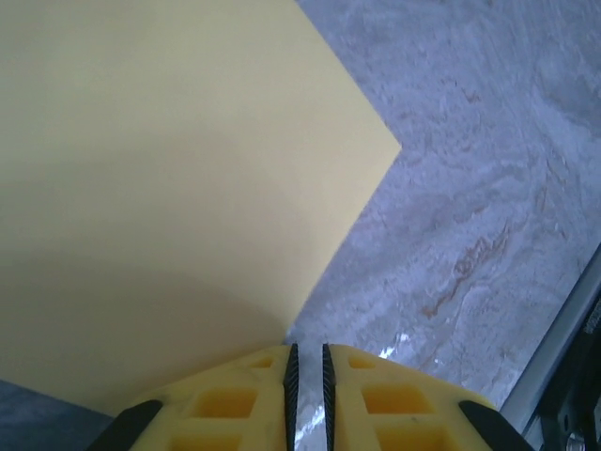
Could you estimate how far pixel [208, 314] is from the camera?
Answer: 0.08 m
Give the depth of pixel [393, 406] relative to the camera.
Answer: 0.07 m
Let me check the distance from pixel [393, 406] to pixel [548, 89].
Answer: 0.21 m
